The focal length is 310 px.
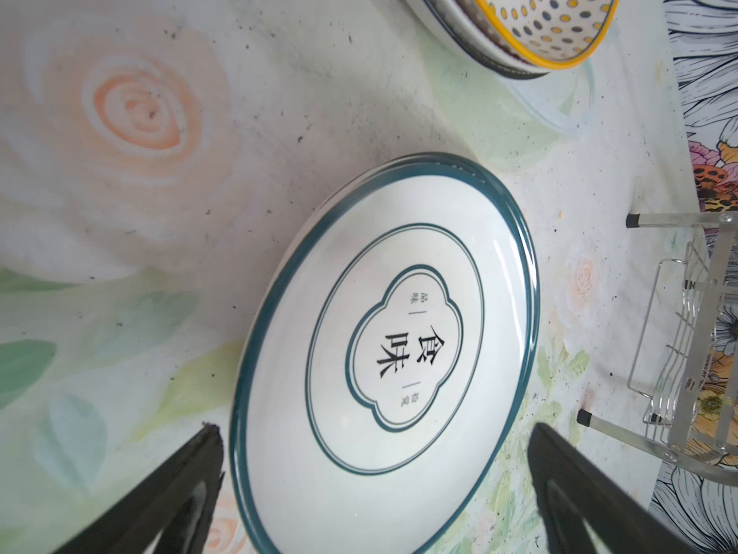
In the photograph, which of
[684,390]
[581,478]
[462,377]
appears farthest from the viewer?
[684,390]

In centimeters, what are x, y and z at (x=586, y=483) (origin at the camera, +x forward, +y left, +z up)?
(7.1, -5.0, -4.4)

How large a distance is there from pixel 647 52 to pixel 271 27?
1.457 feet

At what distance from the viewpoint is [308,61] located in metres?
0.143

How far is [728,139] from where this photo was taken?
44.0cm

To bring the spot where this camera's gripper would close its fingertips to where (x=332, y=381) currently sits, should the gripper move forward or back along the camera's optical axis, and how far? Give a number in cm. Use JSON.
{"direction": "forward", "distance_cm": 4.3}

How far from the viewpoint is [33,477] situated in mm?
114

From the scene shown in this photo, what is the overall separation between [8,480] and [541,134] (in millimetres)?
346

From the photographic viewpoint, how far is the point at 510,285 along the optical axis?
0.644 feet

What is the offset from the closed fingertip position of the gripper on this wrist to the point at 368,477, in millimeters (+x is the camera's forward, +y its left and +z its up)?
(63, 2, -46)

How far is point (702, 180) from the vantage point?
1.686 ft

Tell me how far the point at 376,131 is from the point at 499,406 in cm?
18.1

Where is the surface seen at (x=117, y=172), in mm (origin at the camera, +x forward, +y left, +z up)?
(114, 90, 35)

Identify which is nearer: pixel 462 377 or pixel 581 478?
pixel 581 478

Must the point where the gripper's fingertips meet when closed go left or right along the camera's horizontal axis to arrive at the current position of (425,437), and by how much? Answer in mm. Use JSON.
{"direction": "right", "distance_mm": 31}

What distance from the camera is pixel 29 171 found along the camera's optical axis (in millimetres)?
102

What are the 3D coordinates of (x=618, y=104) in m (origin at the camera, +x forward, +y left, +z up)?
(0.319, -0.268, 0.173)

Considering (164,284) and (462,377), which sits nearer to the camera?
(164,284)

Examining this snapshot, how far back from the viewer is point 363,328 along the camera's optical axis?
0.146 m

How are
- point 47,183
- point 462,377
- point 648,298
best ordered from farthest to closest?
point 648,298, point 462,377, point 47,183

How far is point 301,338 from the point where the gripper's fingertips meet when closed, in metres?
0.045

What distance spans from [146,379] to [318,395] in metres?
0.068

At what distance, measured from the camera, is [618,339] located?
0.398m

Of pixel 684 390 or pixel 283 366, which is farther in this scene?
pixel 684 390

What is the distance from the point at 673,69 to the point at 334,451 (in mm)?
593

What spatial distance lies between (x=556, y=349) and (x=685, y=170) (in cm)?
41.4

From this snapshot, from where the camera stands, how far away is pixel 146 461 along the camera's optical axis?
5.20 inches
